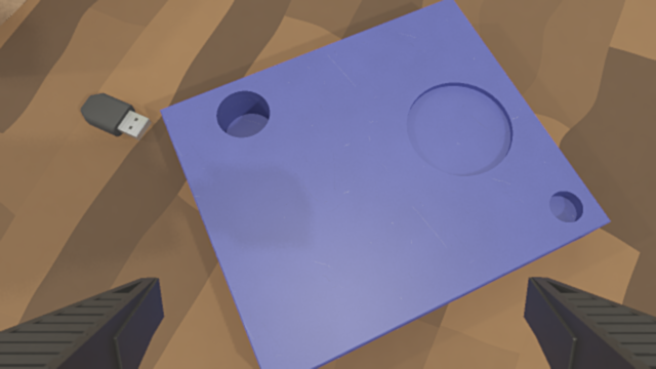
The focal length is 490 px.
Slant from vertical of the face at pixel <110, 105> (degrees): 89
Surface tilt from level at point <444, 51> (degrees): 0
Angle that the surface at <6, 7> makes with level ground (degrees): 90
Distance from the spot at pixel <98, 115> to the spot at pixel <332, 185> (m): 0.13
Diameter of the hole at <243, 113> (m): 0.03
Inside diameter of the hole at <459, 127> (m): 0.05
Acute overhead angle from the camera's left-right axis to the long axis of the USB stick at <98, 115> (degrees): 25
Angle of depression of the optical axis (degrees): 68
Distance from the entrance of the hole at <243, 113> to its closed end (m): 0.02
